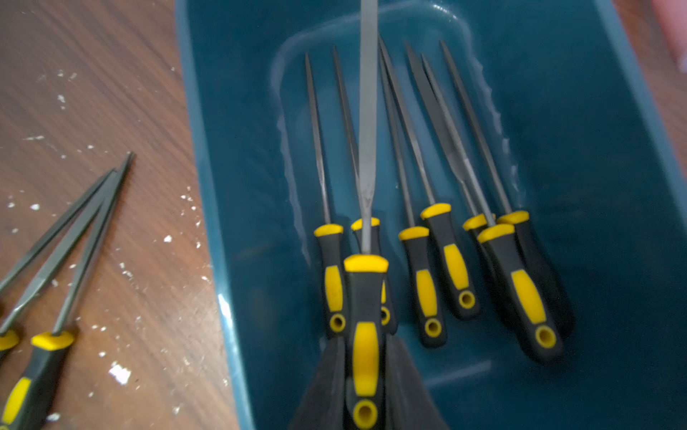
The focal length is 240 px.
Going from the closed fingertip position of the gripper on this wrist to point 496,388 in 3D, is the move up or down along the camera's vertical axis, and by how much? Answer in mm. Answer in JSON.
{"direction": "down", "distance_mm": 32}

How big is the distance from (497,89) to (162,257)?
231 millimetres

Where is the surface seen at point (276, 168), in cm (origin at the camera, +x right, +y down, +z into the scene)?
(-4.4, -2.6, 14.5)

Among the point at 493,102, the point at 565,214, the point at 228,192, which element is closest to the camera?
the point at 228,192

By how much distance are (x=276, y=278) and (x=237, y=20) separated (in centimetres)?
12.7

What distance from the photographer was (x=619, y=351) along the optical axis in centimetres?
10.3

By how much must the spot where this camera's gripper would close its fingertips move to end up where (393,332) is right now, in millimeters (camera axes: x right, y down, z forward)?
(18, 7, 34)

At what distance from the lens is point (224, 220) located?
9.0cm

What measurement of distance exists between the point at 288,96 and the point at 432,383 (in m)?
0.187

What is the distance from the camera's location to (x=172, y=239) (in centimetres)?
16.1

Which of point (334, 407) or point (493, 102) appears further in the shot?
point (493, 102)

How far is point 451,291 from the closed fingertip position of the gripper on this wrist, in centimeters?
6.0

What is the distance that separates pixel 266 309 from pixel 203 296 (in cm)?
8.0

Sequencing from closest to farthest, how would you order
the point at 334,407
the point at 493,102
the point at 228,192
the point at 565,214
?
the point at 334,407 < the point at 228,192 < the point at 565,214 < the point at 493,102

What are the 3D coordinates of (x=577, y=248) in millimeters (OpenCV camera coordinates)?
(112, 15, 118)

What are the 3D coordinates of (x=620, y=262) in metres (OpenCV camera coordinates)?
(0.115, 0.018, 0.102)

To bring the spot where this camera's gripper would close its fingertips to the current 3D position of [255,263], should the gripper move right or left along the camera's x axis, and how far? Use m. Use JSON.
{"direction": "left", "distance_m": 0.045}

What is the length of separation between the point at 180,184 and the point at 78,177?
7.7cm

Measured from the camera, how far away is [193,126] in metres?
0.093

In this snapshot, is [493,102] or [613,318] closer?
[613,318]

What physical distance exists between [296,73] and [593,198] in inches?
6.94

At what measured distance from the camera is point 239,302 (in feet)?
0.283

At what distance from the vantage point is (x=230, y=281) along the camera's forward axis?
85mm

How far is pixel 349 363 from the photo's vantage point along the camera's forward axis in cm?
7.8

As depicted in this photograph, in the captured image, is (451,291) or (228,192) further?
(451,291)

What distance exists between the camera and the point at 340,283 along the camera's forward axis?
0.132 metres

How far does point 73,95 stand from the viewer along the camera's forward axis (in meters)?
0.181
